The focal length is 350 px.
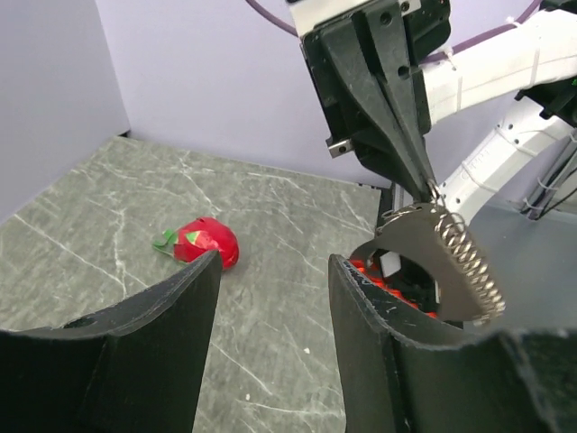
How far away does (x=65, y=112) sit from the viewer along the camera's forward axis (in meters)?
0.764

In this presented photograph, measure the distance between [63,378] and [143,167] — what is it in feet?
2.807

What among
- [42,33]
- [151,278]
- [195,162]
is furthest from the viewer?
[195,162]

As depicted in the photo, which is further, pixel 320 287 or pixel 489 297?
pixel 320 287

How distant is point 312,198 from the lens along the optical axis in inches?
30.85

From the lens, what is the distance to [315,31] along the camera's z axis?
0.221 meters

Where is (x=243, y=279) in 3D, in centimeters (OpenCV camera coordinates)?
(-7.6, 10.5, 61.6)

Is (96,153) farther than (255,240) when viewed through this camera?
Yes

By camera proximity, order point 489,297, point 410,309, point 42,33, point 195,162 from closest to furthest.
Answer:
point 410,309, point 489,297, point 42,33, point 195,162

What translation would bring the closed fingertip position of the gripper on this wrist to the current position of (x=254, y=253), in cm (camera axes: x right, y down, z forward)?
(-5.5, 4.8, 51.0)

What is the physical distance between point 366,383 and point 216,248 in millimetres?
498

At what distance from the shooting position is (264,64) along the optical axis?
75.0 cm

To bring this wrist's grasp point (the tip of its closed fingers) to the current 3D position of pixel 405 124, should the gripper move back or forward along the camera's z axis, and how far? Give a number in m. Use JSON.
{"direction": "forward", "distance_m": 0.062}

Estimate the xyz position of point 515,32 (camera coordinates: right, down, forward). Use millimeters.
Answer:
(226, -185, 345)

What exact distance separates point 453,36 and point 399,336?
2.327ft

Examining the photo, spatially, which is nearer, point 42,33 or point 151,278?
point 151,278

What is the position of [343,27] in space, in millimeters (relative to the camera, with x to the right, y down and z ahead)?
(34, -116, 212)

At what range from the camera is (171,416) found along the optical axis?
0.300ft

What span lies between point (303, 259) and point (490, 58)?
16.77 inches

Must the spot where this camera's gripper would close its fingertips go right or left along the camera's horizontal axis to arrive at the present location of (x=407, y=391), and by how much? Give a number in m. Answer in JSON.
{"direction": "right", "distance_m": 0.025}

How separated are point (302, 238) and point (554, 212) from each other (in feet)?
1.911

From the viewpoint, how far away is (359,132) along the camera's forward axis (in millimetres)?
253

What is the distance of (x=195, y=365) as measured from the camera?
0.371 feet

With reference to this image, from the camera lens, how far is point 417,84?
0.248 metres

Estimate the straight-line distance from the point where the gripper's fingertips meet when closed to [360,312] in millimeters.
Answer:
67

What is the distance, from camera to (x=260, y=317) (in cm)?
56.3

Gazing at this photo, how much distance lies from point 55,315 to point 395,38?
0.604 meters
